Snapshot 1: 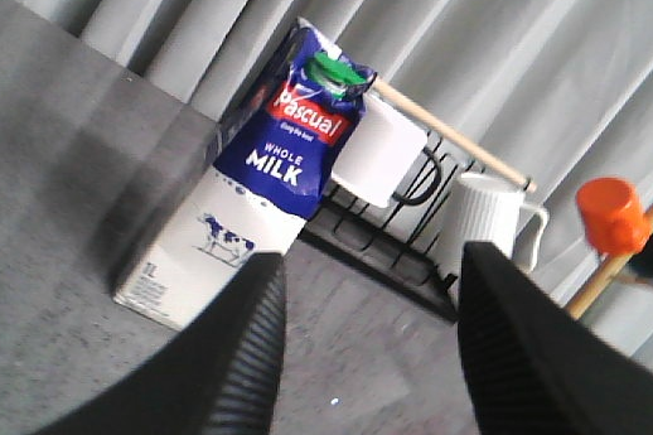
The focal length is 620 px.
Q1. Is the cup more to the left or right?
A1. Right

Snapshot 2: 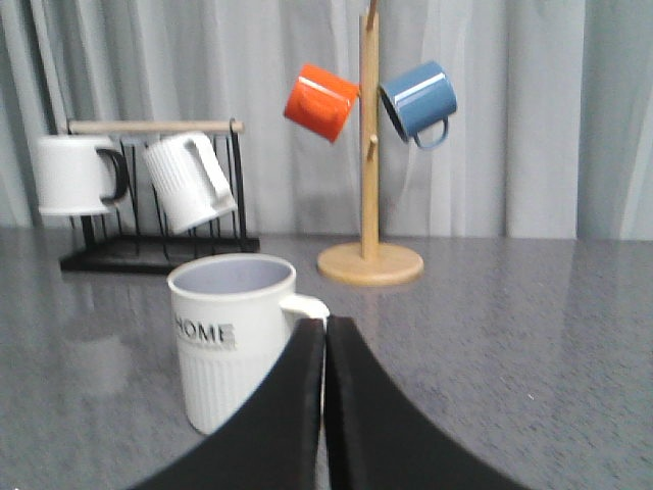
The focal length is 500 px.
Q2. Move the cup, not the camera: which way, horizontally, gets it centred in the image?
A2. Right

